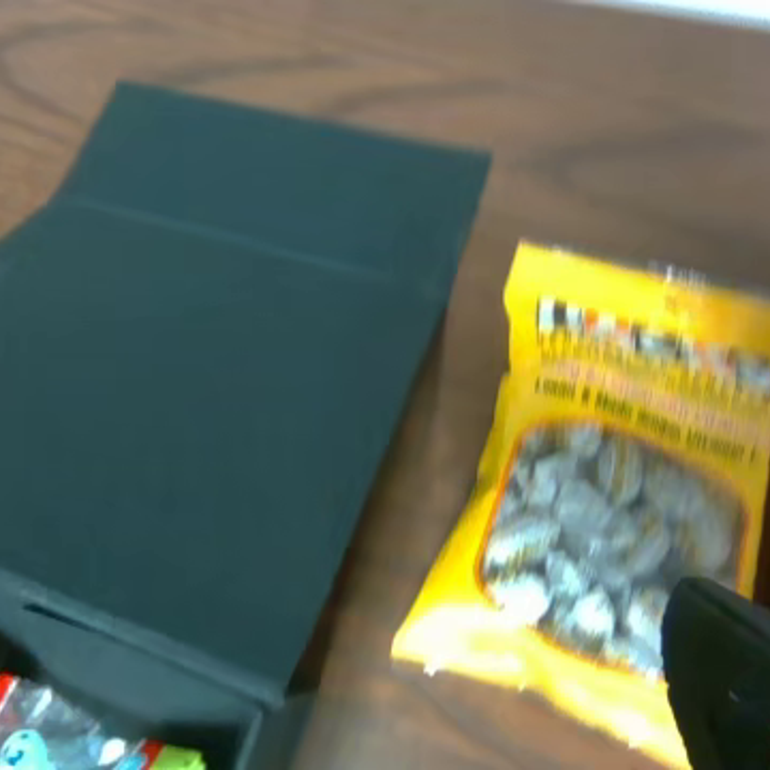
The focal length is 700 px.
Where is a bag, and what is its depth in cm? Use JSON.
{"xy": [655, 356], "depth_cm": 25.4}
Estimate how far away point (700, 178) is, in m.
0.306
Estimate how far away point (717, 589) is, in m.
0.088
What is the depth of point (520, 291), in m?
0.275
